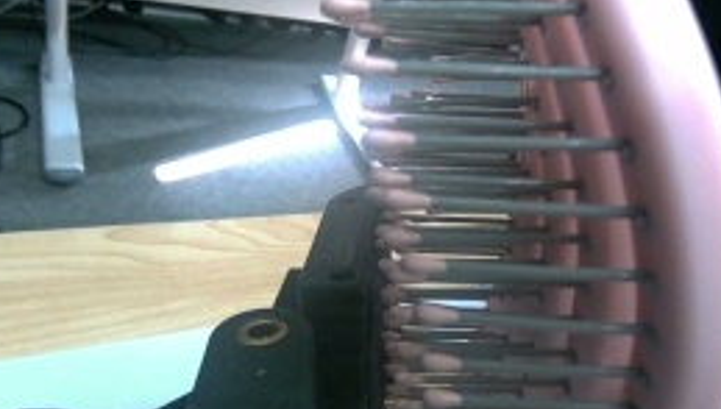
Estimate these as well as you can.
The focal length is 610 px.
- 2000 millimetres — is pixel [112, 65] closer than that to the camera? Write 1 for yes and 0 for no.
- 1
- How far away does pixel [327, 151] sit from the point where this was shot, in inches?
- 62.9 inches or so.
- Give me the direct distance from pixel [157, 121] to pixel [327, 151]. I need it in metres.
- The distance is about 0.416 metres.
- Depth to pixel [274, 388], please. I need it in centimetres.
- That's 6.4 centimetres.
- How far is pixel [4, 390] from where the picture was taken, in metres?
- Somewhere near 0.231 metres.
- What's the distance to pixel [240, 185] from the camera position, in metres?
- 1.398 metres, roughly.
